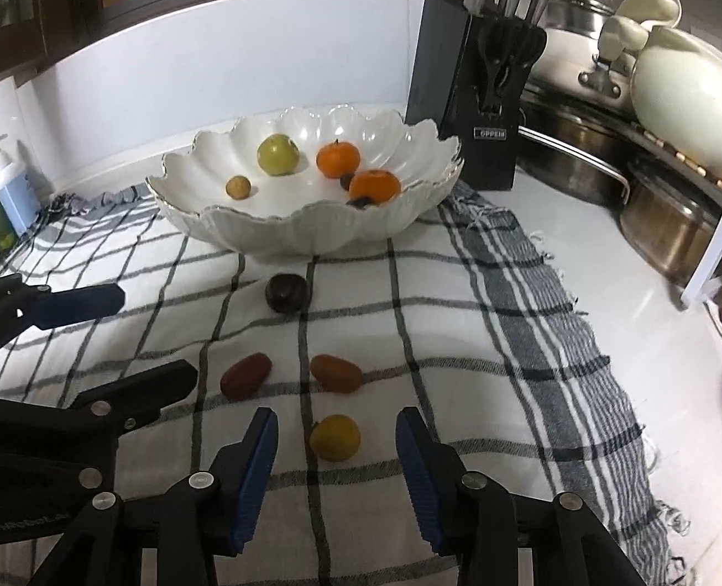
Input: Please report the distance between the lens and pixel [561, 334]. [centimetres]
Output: Roughly 20.2 cm from the viewpoint.
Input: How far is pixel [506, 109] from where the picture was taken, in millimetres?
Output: Depth: 306 mm.
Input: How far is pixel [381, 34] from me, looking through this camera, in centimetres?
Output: Looks like 37.5 cm.
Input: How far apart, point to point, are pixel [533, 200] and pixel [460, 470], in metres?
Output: It's about 0.364 m.
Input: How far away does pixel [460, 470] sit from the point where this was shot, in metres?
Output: It's roughly 0.079 m from the lens.
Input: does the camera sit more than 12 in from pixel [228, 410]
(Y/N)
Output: N.
